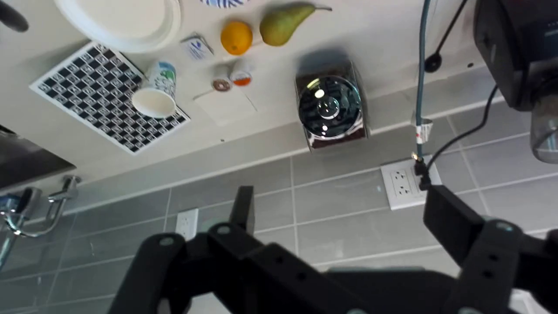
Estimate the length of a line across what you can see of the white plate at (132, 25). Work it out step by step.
True size ≈ 19.8 cm
Edge pixels: (74, 26), (179, 26)
Size in the image = 179 - 74 = 105 px
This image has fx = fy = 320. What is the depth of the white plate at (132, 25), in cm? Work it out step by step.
Distance from the camera = focal length · true size / size in the image = 320 · 19.8 / 105 = 60.3 cm
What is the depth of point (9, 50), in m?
0.696
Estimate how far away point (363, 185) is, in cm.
76.7
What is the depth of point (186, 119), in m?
0.905
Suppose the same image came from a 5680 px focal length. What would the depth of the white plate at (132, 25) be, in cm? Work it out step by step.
Distance from the camera = focal length · true size / size in the image = 5680 · 19.8 / 105 = 1071.1 cm
